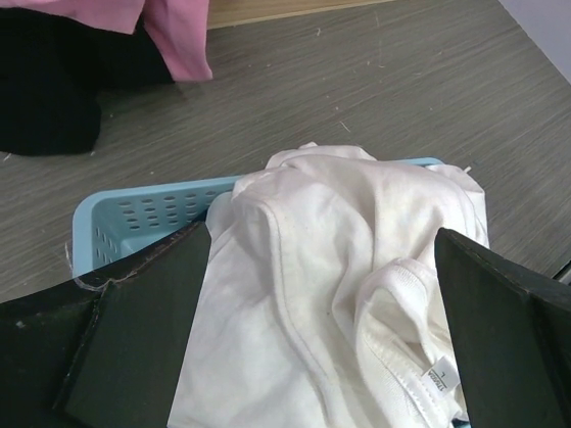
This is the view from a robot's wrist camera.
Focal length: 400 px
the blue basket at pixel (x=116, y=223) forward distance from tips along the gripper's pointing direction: 8.9 centimetres
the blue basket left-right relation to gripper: left
